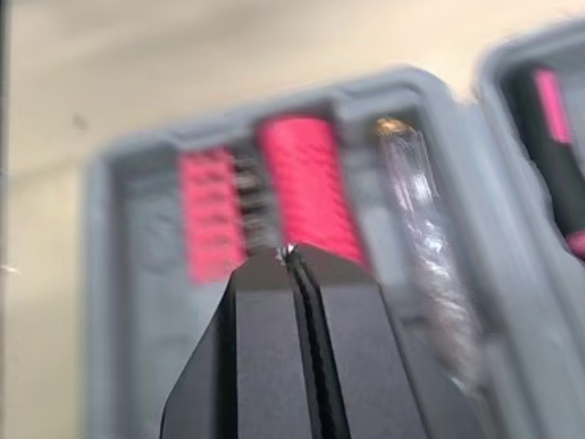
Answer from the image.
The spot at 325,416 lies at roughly 6.3 cm from the camera.
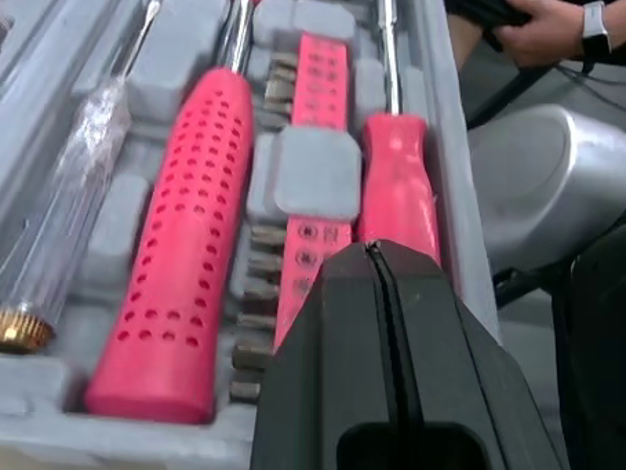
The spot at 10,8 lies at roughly 15.7 cm from the camera.
